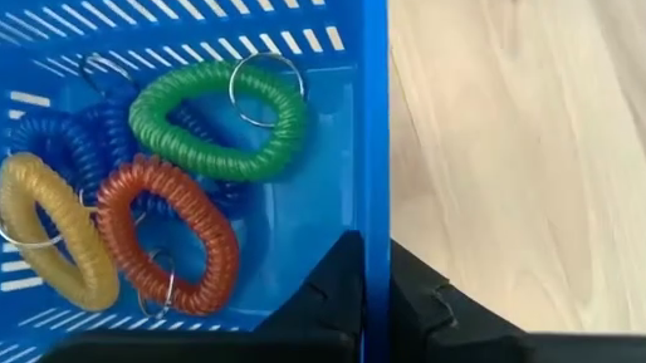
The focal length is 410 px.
> depth check: point (327, 297) vs point (179, 73), which is farther
point (179, 73)
> Distance of point (245, 294) from the lens (centimeters)? Number only.
19.6
> What's the distance from my viewpoint to point (350, 309) (centimeters)? Number only.
6.5
> I need the actual distance from point (216, 167) to point (327, 297), not the on-screen one. Report lengths in centimeters. Number only.
12.2
> does point (483, 158) sit further than 29 cm away from the lens
no
